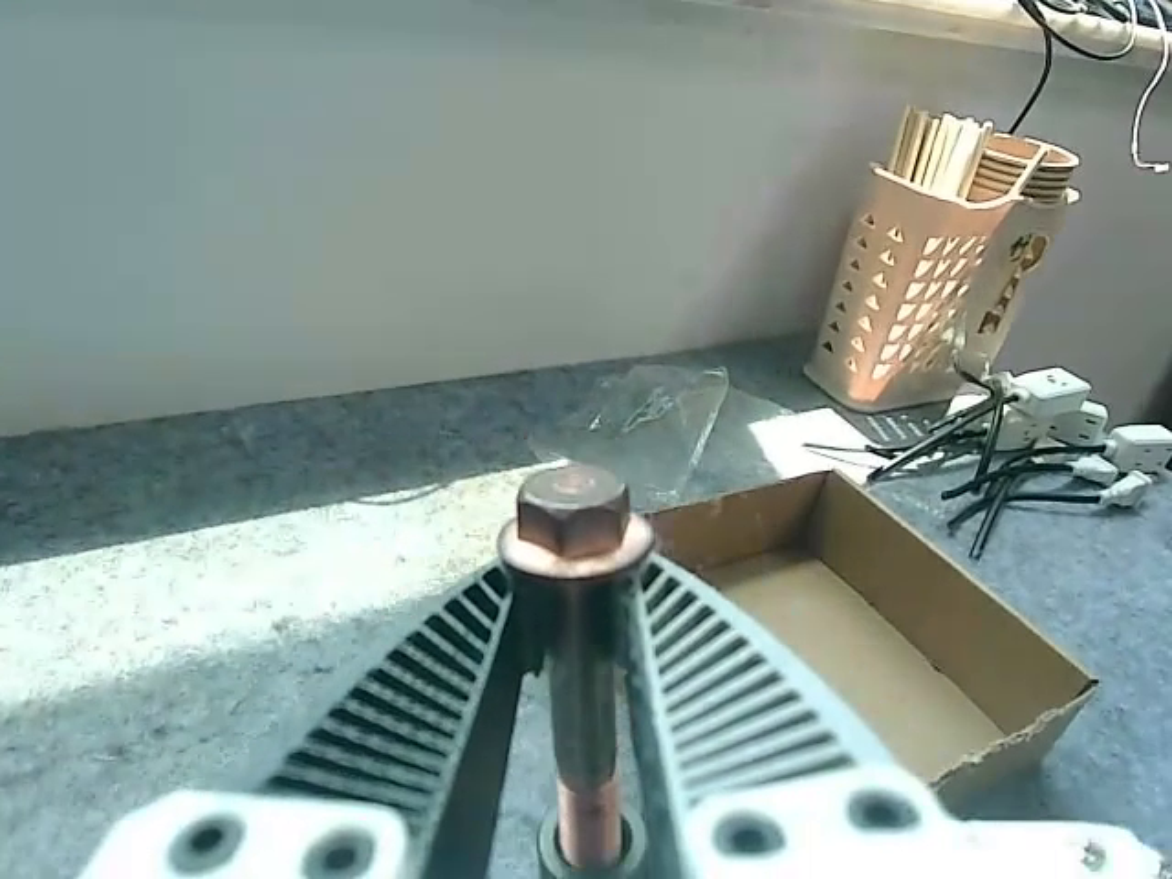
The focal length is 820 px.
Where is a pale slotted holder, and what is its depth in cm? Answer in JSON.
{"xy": [912, 297], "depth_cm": 55.6}
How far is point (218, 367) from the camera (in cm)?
45.9
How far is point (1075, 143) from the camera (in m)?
0.71
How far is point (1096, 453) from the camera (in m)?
0.57
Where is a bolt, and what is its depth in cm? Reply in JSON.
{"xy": [572, 508], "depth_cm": 10.5}
